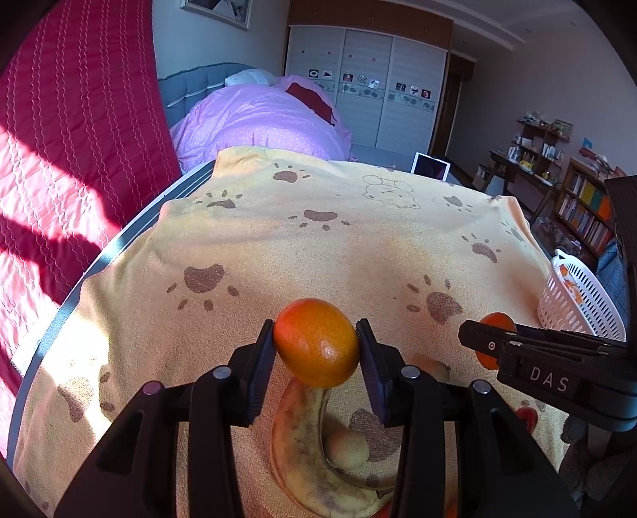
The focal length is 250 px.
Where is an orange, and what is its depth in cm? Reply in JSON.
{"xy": [316, 342], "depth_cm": 9.6}
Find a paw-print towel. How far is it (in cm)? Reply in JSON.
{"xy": [318, 239], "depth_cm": 26.5}
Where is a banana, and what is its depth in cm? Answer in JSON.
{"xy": [306, 450], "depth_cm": 10.2}
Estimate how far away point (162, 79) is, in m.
0.829
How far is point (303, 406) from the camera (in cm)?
12.2
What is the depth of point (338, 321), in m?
0.103
